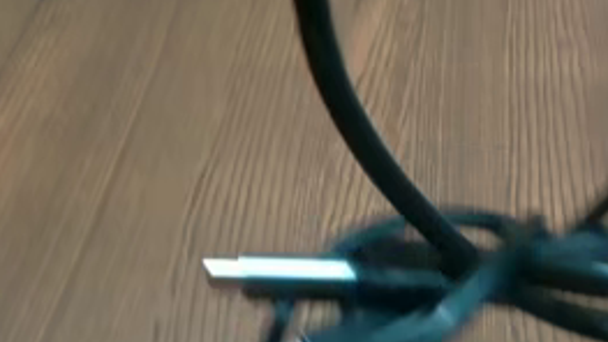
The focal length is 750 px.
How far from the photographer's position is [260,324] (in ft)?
1.982

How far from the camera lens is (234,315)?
0.611m

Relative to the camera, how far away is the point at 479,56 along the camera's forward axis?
81.8 cm

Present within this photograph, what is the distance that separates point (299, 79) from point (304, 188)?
0.154 m

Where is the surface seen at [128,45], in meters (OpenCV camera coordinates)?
(-0.199, -0.140, 0.870)

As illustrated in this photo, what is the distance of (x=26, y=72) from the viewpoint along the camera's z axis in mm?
848

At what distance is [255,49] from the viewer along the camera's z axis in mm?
849

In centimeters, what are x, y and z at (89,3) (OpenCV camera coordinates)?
(-25.9, -19.9, 93.1)

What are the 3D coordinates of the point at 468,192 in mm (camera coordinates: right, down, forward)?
(149, 21, 688)

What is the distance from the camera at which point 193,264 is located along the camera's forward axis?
2.133ft

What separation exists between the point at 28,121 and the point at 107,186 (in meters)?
0.138

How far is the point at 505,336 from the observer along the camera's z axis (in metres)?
0.583

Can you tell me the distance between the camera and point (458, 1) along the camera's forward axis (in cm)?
88.4

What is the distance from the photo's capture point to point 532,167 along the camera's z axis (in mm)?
704
